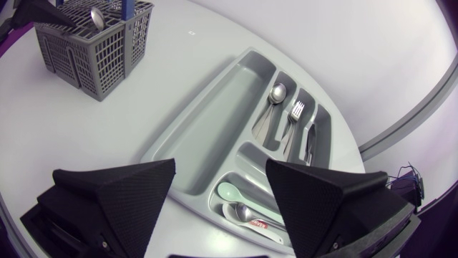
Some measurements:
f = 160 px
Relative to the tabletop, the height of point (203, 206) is 3.3 cm.
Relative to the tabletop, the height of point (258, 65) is 3.1 cm.
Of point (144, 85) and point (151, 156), point (144, 85) is lower.
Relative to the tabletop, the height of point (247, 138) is 4.6 cm.
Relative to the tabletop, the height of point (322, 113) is 4.4 cm.
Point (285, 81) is 4.1 cm above the tabletop.
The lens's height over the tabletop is 22.2 cm.
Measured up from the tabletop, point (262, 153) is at 4.2 cm.
